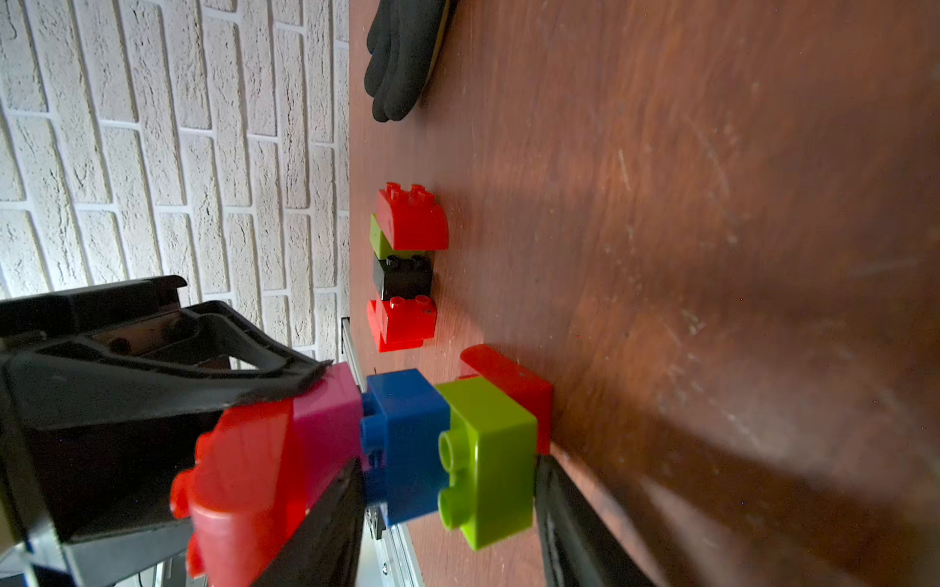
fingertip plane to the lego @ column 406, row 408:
0.4 in
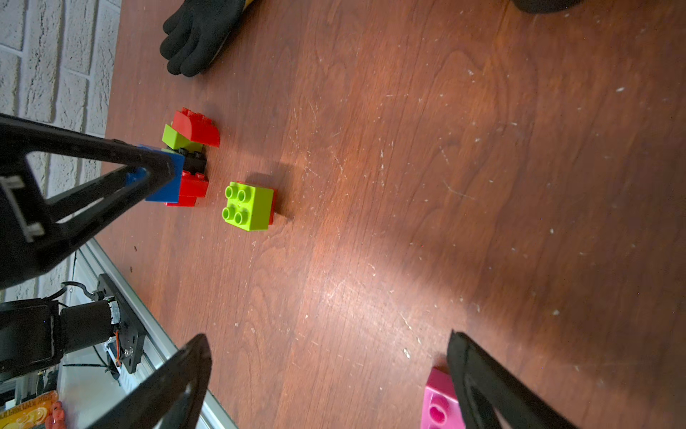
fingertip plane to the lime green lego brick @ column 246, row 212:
4.0 in
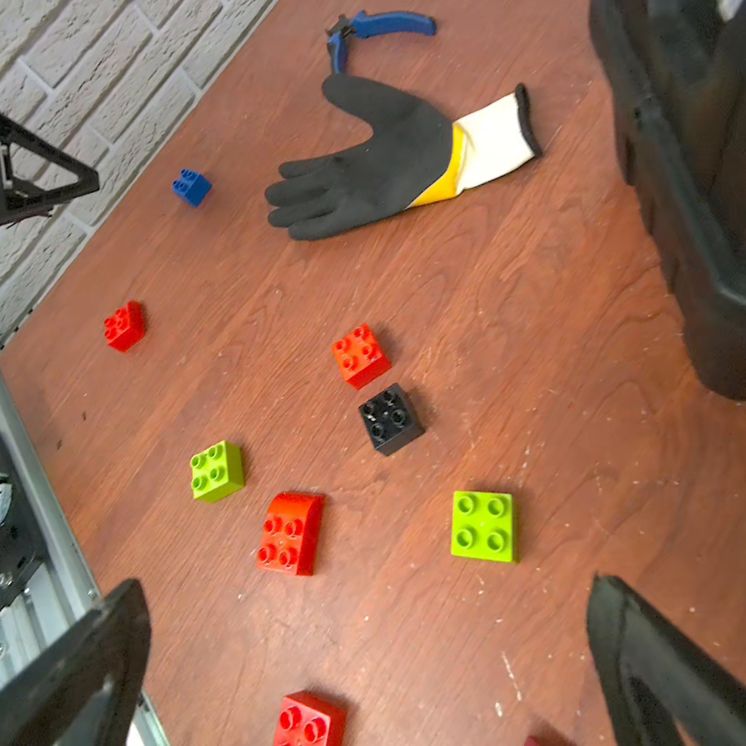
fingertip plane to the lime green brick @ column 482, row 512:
4.7 in
